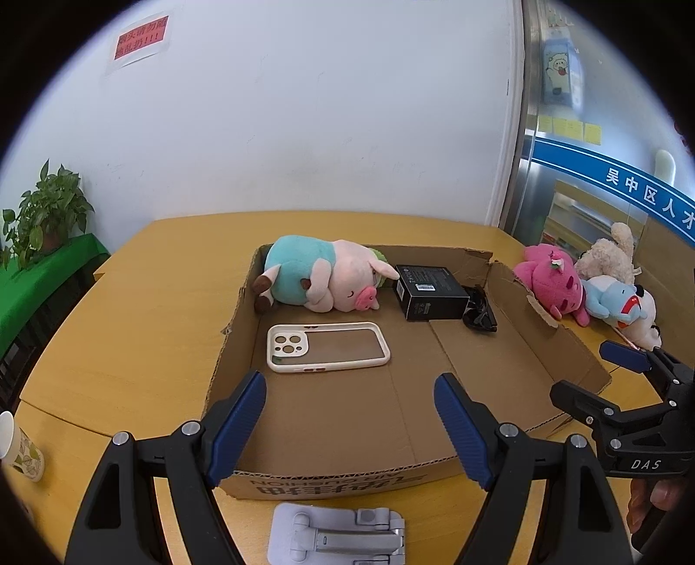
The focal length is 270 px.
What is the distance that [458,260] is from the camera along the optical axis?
18.91 inches

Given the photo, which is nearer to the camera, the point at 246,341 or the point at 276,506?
the point at 276,506

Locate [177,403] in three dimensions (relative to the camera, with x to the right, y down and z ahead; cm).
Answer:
(-19.6, 11.7, 24.1)

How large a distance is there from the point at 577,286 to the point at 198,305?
2.412ft

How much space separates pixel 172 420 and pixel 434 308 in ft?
1.261

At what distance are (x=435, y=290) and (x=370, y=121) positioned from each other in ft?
2.153

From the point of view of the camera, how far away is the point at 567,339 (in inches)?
11.60

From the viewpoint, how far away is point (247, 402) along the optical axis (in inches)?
3.56

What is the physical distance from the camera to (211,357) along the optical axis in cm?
30.6

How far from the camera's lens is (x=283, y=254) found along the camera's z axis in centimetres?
34.3

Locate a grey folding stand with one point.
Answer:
(339, 535)

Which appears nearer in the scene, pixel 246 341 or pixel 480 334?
pixel 246 341

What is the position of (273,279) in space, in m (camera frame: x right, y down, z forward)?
(-0.096, -0.027, 0.328)

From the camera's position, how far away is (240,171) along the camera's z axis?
0.750 meters

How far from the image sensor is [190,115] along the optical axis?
593 mm

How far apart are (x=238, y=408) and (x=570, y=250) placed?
105.5 centimetres

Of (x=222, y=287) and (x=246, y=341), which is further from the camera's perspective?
(x=222, y=287)

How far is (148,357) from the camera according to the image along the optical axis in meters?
0.285
